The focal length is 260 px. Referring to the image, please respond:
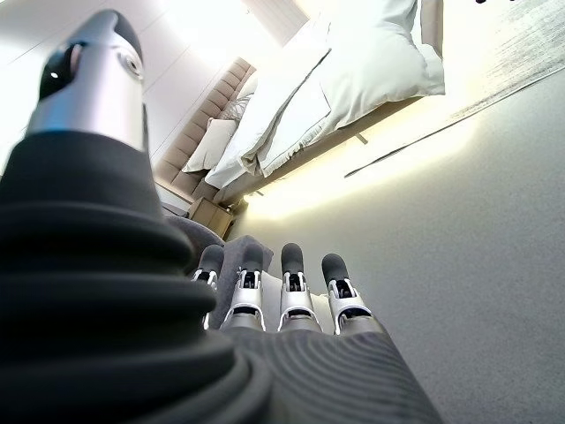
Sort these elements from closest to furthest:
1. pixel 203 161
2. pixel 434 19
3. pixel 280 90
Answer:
pixel 434 19 < pixel 280 90 < pixel 203 161

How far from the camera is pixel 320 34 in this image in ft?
5.101

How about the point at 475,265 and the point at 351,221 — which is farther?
the point at 351,221

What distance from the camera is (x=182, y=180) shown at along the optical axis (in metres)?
2.562

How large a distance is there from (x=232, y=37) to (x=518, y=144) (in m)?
3.248

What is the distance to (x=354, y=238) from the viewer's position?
1.064 m

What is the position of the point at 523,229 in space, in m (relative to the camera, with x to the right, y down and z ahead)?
(0.648, 0.032, 0.624)

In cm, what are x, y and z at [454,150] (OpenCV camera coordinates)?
(68.1, -22.8, 90.3)

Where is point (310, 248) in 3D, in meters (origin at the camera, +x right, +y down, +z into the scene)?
(0.247, 0.158, 1.254)

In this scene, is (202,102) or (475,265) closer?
(475,265)

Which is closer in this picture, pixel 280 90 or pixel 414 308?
pixel 414 308

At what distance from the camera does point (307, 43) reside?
156.9 centimetres

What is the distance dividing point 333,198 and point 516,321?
85.8cm

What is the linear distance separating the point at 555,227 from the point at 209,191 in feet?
7.772

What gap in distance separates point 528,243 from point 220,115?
2.776 m

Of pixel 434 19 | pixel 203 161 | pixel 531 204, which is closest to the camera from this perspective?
pixel 531 204

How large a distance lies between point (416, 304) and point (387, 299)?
0.085 m

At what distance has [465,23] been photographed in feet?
3.879

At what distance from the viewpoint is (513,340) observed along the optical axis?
53.5 cm

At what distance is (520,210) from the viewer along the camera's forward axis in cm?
65.1

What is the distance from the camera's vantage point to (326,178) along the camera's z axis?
4.849ft

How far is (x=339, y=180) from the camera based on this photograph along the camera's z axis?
4.468 feet

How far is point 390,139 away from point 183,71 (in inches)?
94.75
